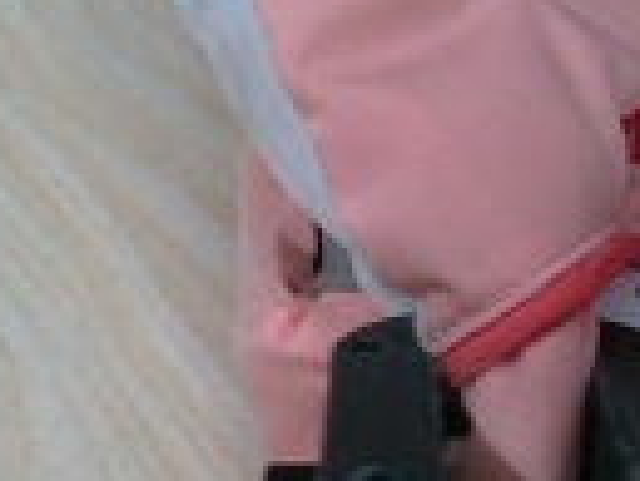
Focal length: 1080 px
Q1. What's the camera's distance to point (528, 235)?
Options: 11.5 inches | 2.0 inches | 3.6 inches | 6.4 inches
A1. 3.6 inches

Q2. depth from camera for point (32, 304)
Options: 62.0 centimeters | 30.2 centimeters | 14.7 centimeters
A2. 14.7 centimeters

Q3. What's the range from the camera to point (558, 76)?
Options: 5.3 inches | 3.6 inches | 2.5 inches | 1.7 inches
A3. 3.6 inches

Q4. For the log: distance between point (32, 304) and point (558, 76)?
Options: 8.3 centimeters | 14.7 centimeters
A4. 8.3 centimeters

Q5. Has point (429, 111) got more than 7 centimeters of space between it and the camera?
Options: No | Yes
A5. Yes

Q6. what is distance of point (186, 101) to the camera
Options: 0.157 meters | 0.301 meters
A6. 0.157 meters

